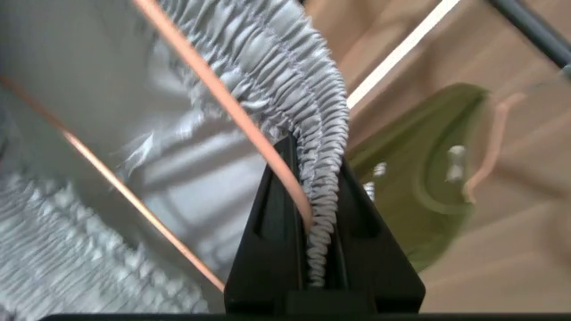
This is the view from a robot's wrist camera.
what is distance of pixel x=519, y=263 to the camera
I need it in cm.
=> 59.6
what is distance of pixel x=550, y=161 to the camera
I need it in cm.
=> 50.4
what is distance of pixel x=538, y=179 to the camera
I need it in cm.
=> 52.8
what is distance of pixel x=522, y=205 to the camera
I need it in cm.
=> 56.1
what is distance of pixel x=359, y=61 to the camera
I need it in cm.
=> 65.3
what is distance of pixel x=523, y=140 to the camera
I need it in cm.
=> 51.1
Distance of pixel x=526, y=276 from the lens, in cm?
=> 59.3
